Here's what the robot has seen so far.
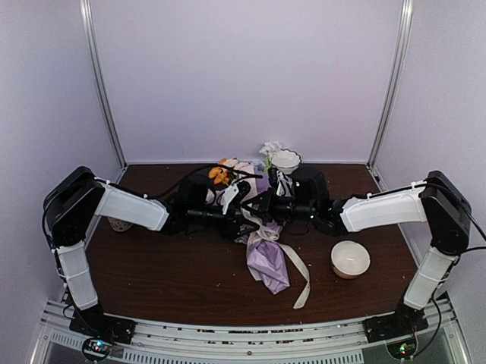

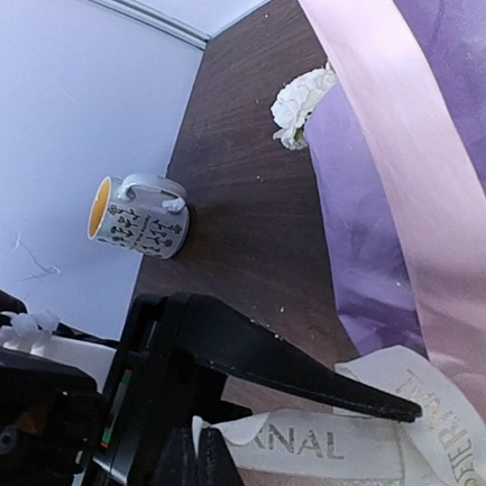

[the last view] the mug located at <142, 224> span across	14 cm
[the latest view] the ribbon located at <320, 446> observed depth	10 cm
